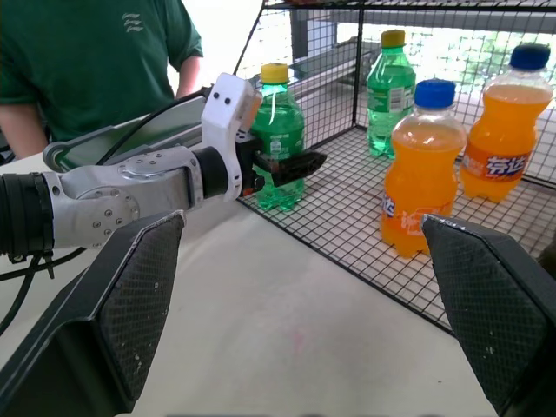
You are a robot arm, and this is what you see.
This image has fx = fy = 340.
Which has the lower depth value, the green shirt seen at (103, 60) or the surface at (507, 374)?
surface at (507, 374)
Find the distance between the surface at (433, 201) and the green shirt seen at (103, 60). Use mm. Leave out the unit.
810
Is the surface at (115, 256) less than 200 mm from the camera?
Yes
